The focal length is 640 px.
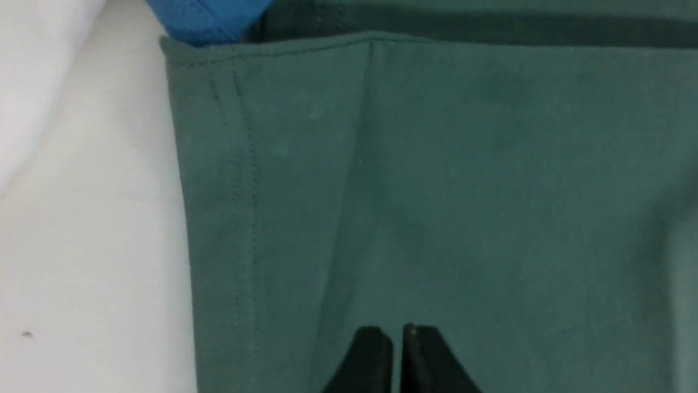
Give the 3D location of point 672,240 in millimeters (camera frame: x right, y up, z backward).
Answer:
(101, -14, -196)

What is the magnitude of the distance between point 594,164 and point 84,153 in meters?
0.158

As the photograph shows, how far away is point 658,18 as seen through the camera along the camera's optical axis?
0.186 metres

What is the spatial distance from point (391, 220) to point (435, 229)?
1.4 cm

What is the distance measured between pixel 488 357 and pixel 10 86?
0.530 ft

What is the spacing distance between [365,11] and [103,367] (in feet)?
0.470

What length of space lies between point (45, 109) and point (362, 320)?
11.3 centimetres

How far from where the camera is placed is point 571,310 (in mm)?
202

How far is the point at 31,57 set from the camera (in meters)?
0.176

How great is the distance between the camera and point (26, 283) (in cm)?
21.4

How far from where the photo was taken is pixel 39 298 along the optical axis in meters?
0.214

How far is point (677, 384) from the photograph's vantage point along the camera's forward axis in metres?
0.202

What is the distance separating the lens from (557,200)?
19.8 cm

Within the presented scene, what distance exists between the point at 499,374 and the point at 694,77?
110mm

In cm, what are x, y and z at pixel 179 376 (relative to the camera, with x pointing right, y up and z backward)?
(-5.6, -6.0, -21.5)

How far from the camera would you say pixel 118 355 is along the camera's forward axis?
0.707ft

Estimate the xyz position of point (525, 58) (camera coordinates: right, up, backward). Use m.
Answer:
(0.053, 0.041, -0.191)

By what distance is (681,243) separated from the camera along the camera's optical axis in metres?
0.195
